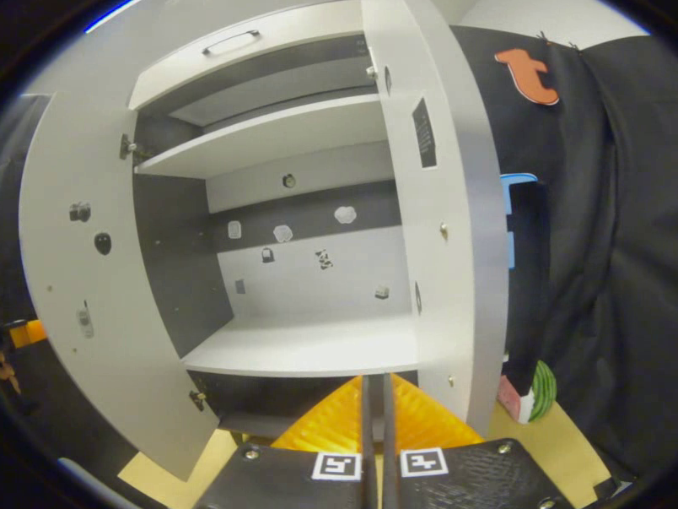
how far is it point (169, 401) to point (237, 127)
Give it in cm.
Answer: Looks like 53.8 cm.
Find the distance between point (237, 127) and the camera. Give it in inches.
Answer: 14.0 in, roughly.
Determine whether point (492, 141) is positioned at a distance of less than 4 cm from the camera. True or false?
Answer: false
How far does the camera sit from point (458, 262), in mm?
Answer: Around 104 mm.
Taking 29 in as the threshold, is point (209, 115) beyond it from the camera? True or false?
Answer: false
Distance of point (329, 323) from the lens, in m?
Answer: 0.593 m from the camera.
